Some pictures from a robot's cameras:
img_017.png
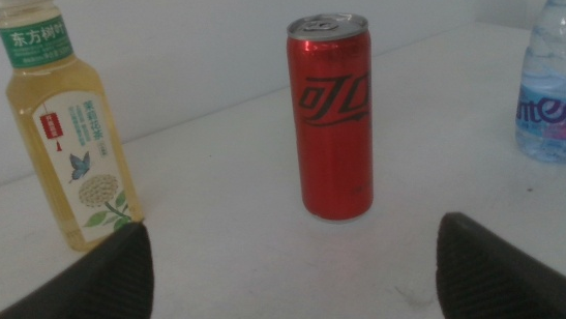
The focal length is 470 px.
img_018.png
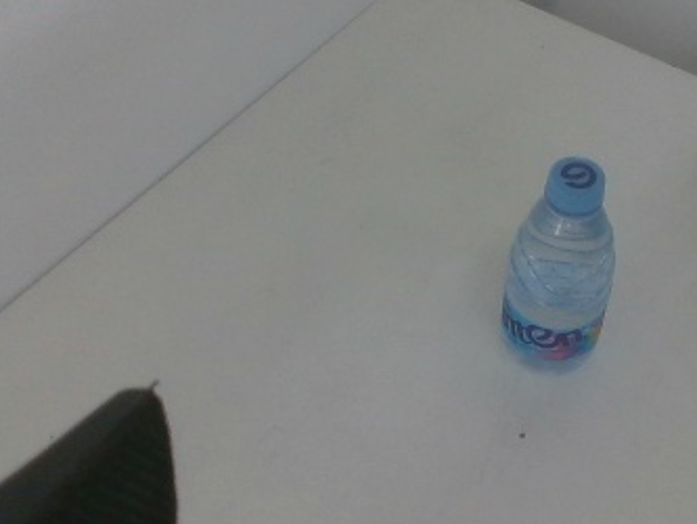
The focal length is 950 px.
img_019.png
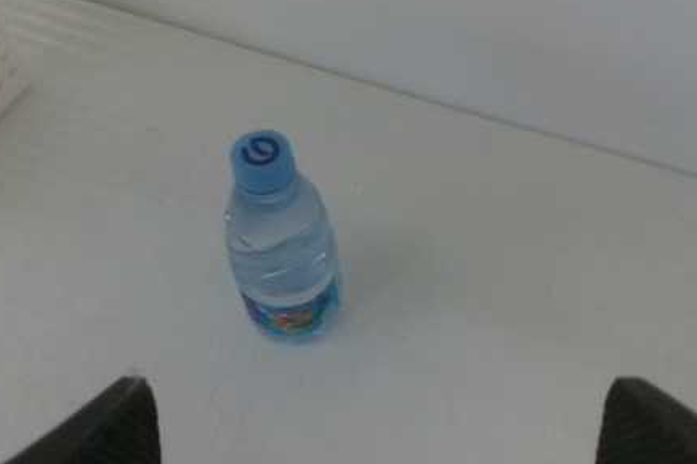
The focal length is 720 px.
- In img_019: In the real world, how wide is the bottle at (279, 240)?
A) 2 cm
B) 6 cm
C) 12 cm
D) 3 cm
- B
